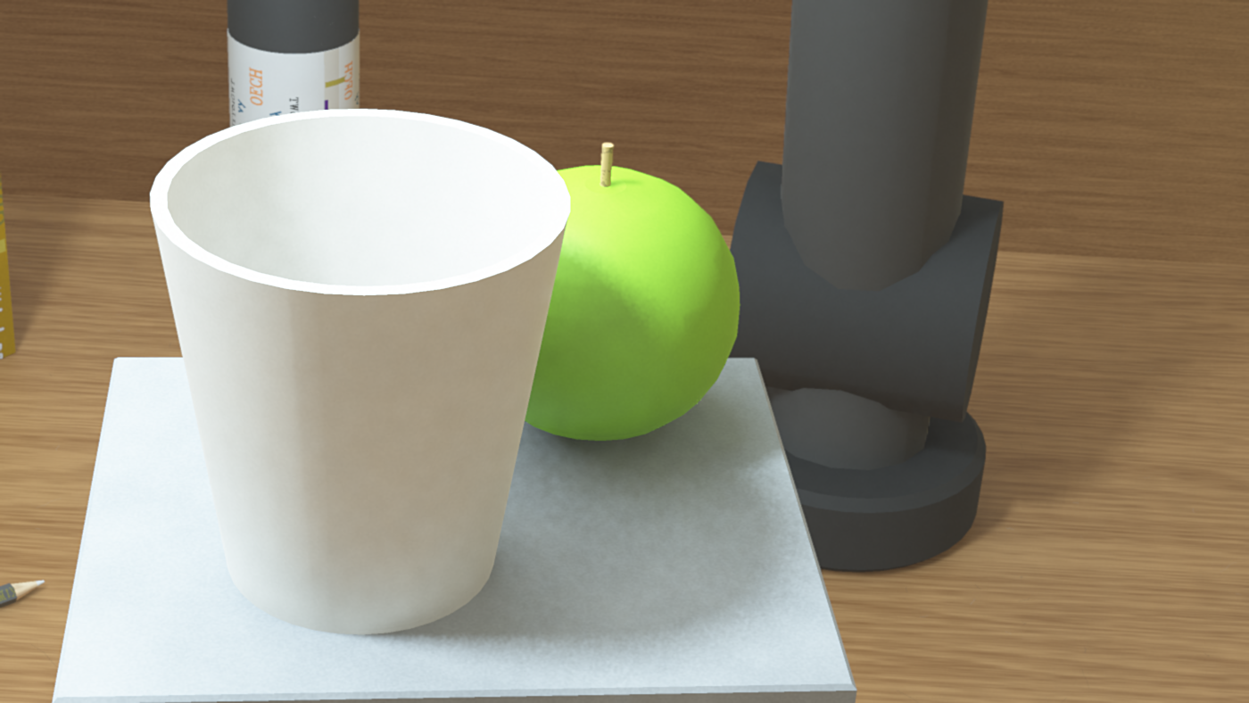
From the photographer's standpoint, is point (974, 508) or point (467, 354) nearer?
point (467, 354)

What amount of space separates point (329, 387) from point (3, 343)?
59.7 cm

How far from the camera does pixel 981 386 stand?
1.024 meters

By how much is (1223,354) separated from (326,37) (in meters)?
0.443

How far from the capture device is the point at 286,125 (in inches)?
19.04

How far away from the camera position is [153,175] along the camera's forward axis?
2.529 m

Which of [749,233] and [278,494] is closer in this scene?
[278,494]

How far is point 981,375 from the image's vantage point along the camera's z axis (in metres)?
1.033

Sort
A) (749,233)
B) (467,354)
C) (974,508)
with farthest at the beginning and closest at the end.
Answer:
(974,508)
(749,233)
(467,354)

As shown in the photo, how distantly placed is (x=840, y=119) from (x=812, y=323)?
3.59 inches

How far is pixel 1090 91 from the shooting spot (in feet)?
9.528

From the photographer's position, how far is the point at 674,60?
2.910 m

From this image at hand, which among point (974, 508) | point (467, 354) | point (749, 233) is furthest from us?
point (974, 508)

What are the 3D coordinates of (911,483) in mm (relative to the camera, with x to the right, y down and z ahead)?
(113, 52, 886)

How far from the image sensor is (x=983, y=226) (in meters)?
0.850

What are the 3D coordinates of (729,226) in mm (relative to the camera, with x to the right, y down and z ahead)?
(116, -139, 2506)

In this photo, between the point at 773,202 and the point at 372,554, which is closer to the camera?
the point at 372,554

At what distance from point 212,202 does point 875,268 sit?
0.405 m

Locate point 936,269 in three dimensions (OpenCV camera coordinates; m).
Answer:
(0.116, -0.030, 0.842)

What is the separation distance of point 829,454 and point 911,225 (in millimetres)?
110

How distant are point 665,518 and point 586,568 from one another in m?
0.028

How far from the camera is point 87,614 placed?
18.66 inches

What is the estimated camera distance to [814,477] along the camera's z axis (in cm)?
88.5
